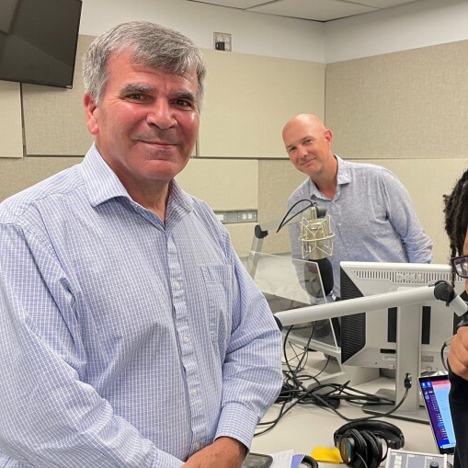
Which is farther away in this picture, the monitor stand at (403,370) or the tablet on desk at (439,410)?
Farther: the monitor stand
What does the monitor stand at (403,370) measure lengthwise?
I'd say 10.6 in.
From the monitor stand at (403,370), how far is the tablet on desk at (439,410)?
11.2 in or so.
